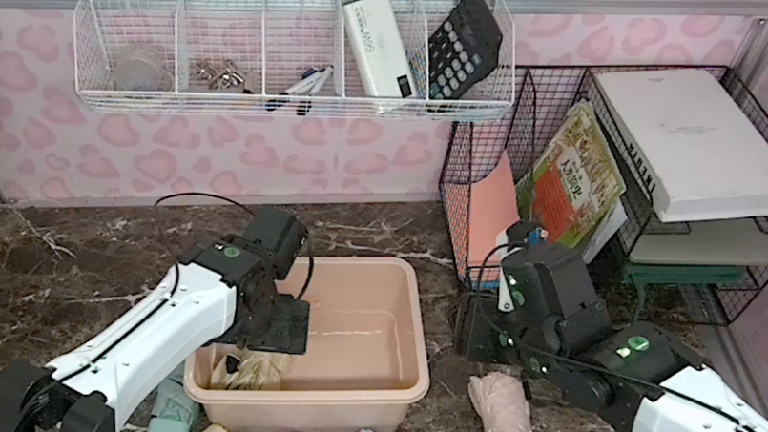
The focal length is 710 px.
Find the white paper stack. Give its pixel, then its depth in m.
(700, 154), 0.955 m
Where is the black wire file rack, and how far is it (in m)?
(674, 192), 0.895 m
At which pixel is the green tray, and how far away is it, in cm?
(641, 276), 99.7 cm
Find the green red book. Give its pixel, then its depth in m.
(577, 176), 1.036 m
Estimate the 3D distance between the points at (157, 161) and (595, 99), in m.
0.69
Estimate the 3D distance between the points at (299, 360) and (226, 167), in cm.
38.2
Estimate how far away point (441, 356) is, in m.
1.03
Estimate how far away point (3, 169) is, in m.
1.21
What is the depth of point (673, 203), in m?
0.89
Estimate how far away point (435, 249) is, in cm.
116.4
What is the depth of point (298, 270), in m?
0.77
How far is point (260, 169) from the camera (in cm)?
122.6
